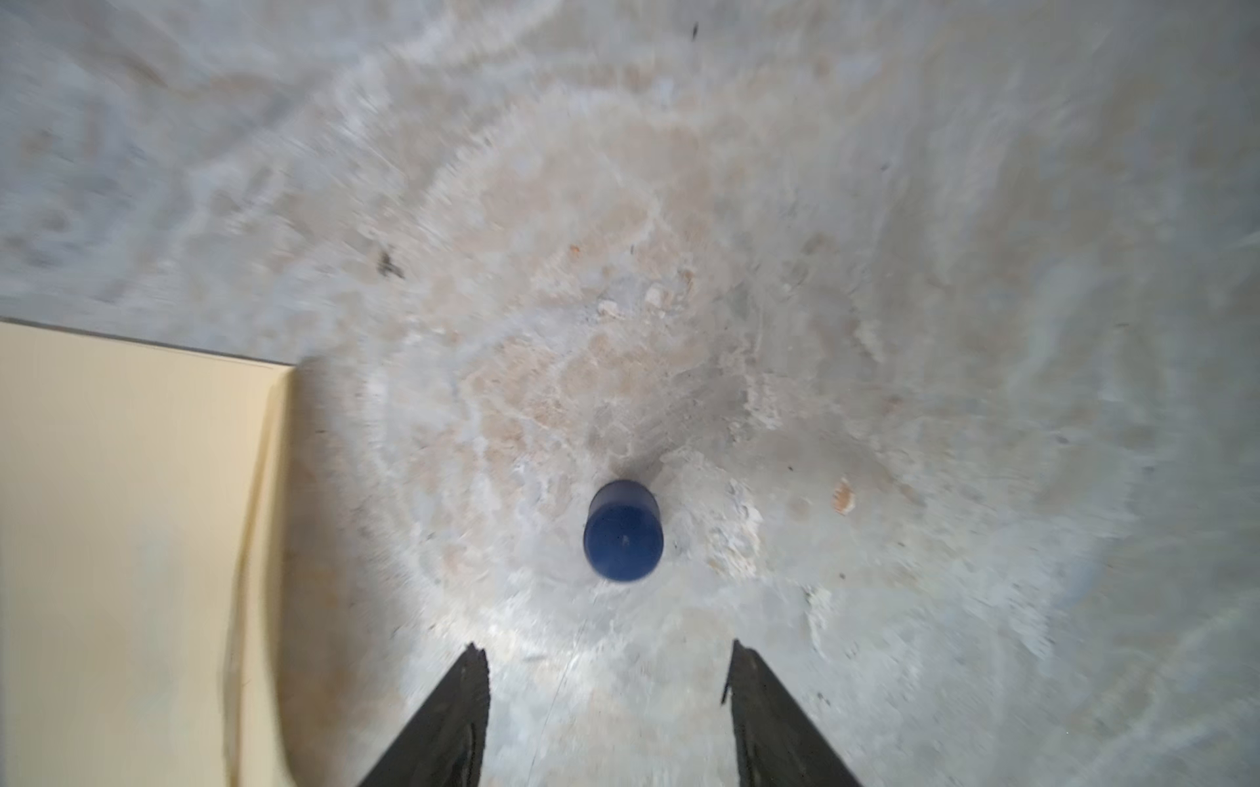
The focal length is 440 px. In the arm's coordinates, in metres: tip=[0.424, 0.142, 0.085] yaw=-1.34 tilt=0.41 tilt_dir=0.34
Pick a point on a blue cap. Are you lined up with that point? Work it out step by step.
Blue cap: at (622, 532)
Spot straight below the gripper: (608, 590)
Offset right in the image ~ 0.004 m
Offset up in the image ~ 0.018 m
Image right, in the arm's axes = (cos(yaw), sin(yaw)) = (cos(-1.34), sin(-1.34)) = (0.229, -0.973)
Image up, in the arm's axes = (-sin(yaw), cos(yaw)) = (0.973, 0.229)
Move = offset right * image right + offset up * image up = 0.004 * (0.229, -0.973) + 0.018 * (0.973, 0.229) = (0.018, 0.000) m
Goal = tip + move = (0.424, 0.142) + (0.018, 0.000) = (0.442, 0.142) m
Length of the move = sqrt(0.018**2 + 0.000**2) = 0.018 m
Lined up (within 0.02 m)? 0.018 < 0.02, so yes
